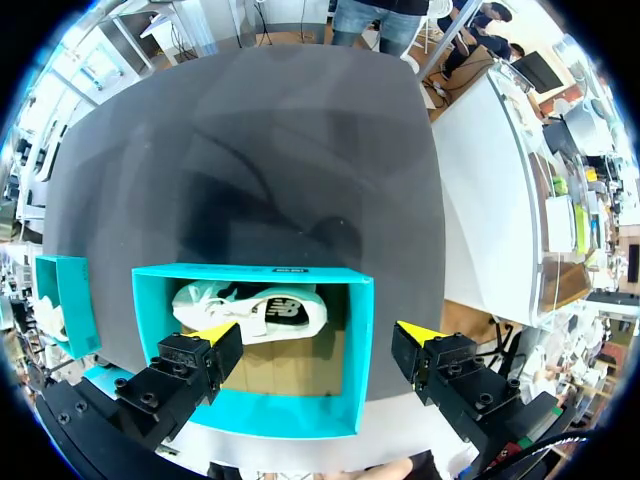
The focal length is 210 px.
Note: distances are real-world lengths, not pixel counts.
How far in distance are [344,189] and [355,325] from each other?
0.843 ft

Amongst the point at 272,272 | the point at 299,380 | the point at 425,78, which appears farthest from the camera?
the point at 425,78

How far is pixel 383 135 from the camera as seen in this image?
16.59 inches

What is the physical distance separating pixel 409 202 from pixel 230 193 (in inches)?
14.77

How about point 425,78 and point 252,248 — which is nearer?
point 252,248

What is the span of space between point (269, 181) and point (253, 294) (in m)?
0.22

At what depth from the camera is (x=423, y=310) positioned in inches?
16.43

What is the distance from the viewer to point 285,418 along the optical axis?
12.02 inches

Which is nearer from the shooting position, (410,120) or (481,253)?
(410,120)

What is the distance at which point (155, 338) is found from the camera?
0.889 ft

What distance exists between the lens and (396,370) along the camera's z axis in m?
0.41

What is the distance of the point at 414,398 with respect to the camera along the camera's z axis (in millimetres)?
412

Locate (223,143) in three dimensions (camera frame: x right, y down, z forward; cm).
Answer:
(-20.9, -22.3, 39.4)

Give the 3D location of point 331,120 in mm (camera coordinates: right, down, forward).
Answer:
(29, -277, 413)

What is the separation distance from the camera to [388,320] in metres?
0.41

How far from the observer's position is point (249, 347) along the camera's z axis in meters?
0.38

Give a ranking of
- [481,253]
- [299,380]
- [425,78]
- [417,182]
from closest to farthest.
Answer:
[299,380], [417,182], [481,253], [425,78]

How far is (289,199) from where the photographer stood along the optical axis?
40.1cm

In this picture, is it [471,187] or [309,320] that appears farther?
[471,187]

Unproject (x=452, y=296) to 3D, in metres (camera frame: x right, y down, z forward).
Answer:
(0.753, 0.290, 0.991)

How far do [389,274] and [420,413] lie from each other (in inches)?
17.69

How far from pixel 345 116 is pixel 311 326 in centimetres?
43.6

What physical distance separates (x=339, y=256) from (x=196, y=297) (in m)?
0.27
